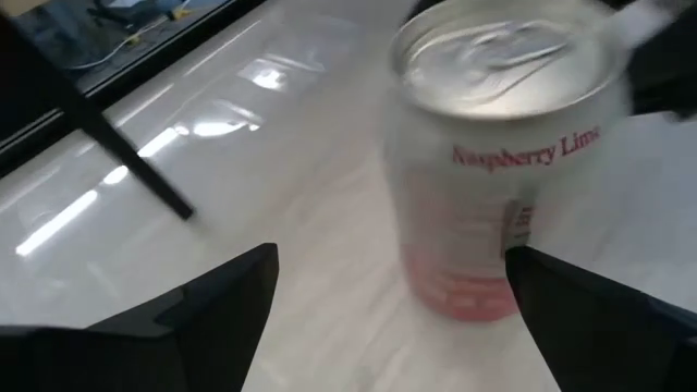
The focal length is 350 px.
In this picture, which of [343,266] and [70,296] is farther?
[70,296]

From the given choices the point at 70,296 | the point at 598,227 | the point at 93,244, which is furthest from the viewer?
the point at 93,244

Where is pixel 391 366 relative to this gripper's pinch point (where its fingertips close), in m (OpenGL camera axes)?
(0.009, -0.061, -0.059)

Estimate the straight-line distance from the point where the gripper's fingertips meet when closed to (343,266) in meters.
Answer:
0.097

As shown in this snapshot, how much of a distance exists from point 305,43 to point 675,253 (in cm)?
32.8

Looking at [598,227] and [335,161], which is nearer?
[598,227]

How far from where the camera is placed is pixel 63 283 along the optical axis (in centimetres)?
23.6

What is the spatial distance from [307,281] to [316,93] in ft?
0.555

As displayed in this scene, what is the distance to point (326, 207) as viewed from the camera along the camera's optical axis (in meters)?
0.230

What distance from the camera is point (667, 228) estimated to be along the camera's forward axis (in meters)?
0.180

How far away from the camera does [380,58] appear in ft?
1.020

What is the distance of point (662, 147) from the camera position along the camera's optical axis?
0.679ft

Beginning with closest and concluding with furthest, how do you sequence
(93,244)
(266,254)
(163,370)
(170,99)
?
(163,370), (266,254), (93,244), (170,99)

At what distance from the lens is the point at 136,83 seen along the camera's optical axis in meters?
0.360

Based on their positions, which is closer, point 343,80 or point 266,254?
point 266,254

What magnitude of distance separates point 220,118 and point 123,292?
6.21 inches

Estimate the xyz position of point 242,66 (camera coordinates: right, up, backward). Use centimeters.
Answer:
(-10.8, 13.1, -34.8)

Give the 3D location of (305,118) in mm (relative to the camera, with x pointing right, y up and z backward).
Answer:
(-37, 66, -285)

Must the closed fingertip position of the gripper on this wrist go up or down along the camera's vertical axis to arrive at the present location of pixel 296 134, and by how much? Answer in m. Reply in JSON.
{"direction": "up", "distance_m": 0.070}

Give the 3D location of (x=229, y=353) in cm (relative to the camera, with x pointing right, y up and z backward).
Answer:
(-2.7, -3.4, -7.6)

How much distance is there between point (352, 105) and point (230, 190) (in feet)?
0.378

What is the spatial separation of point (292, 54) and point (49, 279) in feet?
0.876

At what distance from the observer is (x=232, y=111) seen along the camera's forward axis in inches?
12.14

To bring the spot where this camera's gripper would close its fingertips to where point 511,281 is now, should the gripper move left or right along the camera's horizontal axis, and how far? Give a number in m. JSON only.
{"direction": "right", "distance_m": 0.036}

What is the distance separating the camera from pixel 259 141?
279mm

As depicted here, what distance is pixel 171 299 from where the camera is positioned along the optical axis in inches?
2.65
